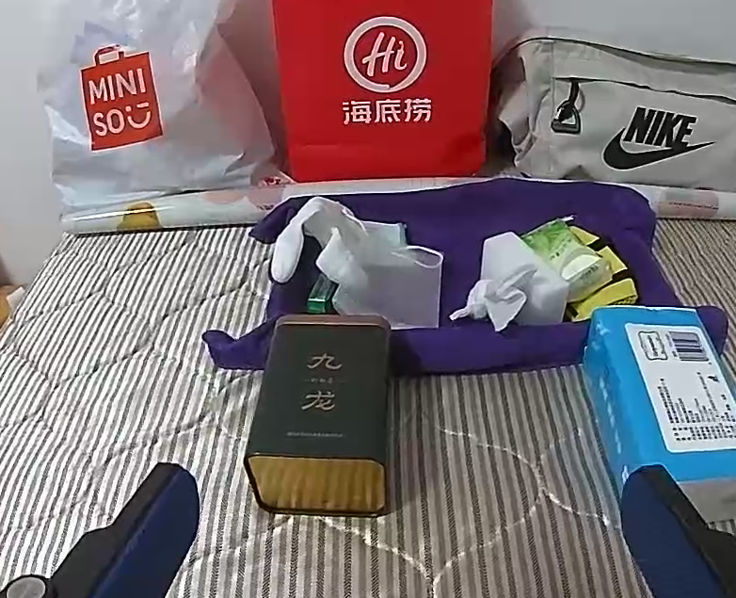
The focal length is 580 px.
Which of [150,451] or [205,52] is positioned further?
[205,52]

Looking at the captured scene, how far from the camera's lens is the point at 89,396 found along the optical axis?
424 millimetres

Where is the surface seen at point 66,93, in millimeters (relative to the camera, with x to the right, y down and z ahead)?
(-326, -220, 533)

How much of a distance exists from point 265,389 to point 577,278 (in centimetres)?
25.5

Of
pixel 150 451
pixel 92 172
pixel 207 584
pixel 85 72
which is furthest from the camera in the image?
pixel 92 172

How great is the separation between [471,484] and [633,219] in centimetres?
32.2

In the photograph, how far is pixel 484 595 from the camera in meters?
0.295

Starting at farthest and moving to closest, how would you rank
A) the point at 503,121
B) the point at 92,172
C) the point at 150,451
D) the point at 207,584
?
the point at 503,121, the point at 92,172, the point at 150,451, the point at 207,584

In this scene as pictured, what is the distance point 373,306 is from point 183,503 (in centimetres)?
35.5

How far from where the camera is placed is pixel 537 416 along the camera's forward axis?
39.7 cm

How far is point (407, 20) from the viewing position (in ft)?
1.782

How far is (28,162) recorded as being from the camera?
2.396 feet

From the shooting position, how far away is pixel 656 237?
22.70 inches

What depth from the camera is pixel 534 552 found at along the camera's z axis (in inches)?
12.33

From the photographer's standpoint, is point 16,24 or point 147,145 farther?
point 16,24

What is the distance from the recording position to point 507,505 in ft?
1.116

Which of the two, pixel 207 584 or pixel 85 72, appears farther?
pixel 85 72

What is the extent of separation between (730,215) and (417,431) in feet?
1.593

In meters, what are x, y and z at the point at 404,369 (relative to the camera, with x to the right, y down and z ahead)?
(0.026, 0.052, 0.423)

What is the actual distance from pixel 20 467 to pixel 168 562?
36.1cm

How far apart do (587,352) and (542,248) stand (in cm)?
10.1

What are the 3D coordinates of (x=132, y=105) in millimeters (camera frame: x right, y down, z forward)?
(-239, -194, 526)

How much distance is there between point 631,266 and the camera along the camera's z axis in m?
0.488
